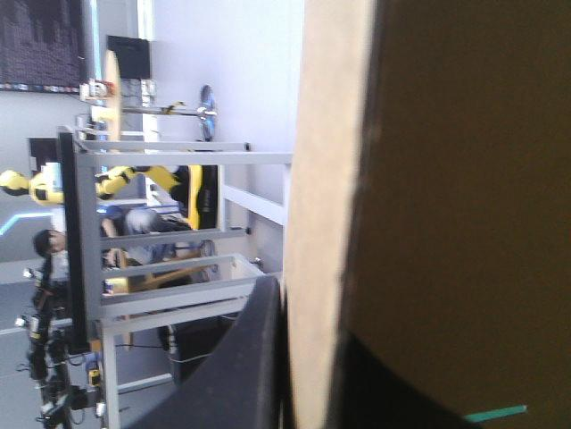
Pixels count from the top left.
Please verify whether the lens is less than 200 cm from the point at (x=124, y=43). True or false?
False.

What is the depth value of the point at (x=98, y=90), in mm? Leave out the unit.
2023

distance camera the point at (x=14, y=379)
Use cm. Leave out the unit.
294.8

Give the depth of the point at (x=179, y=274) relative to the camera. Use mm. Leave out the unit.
2032

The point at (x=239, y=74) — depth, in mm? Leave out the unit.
1932

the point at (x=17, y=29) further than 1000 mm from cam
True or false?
True.

